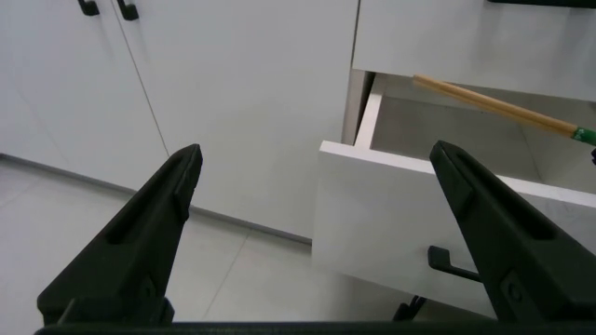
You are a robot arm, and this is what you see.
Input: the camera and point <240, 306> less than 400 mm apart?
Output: No
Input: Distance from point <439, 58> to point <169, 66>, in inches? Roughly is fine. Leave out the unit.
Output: 16
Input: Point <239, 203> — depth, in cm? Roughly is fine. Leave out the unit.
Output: 68
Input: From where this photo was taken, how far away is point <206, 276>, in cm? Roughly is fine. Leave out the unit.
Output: 73
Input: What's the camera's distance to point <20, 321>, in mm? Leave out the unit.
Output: 668
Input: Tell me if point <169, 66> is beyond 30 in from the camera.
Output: No
